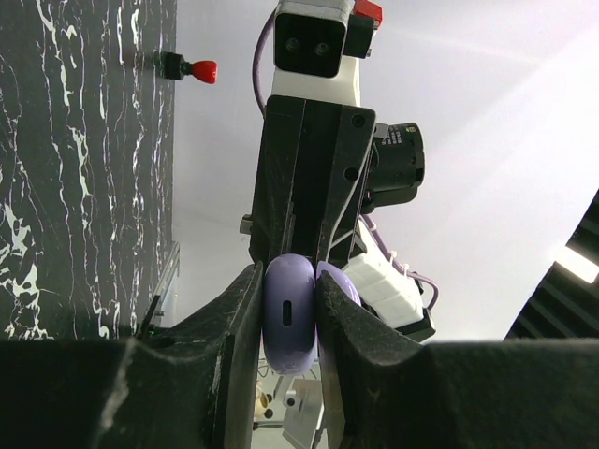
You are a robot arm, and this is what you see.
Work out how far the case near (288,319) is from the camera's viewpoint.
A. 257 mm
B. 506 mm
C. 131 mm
C
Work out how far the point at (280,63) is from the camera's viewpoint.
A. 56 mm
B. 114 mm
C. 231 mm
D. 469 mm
C
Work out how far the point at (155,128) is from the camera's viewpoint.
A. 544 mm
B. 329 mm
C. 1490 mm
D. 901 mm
A
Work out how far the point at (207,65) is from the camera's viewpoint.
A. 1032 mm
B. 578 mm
B
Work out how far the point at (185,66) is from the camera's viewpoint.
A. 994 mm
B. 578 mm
B
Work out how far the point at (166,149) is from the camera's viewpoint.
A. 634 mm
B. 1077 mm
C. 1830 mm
A
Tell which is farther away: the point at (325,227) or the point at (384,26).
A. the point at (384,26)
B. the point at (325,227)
A
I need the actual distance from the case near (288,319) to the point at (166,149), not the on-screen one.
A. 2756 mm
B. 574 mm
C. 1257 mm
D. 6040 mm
B
